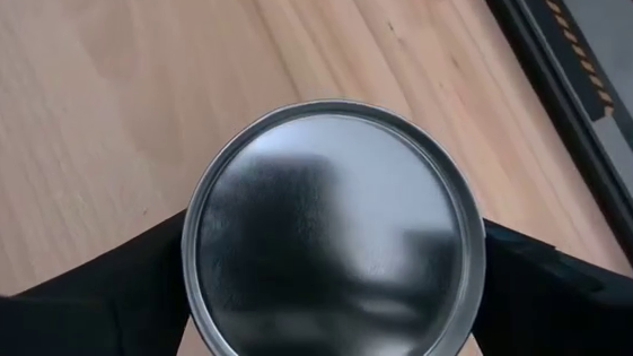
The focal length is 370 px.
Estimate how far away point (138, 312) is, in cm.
6.8
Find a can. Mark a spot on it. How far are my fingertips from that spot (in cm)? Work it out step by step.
Where the fingertips would meet: at (325, 217), depth ≈ 10.9 cm
Can: at (334, 231), depth ≈ 8.2 cm
Ahead = object depth - fingertip depth = 8.2 - 10.9 = -2.7 cm
Right of the fingertips ≈ 0.0 cm
Down from the fingertips ≈ -0.1 cm
Total distance = √(ahead² + right² + down²) = √((-2.7)² + 0.0² + (-0.1)²) = 2.7 cm
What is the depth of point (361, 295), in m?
0.079
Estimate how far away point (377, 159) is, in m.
0.087
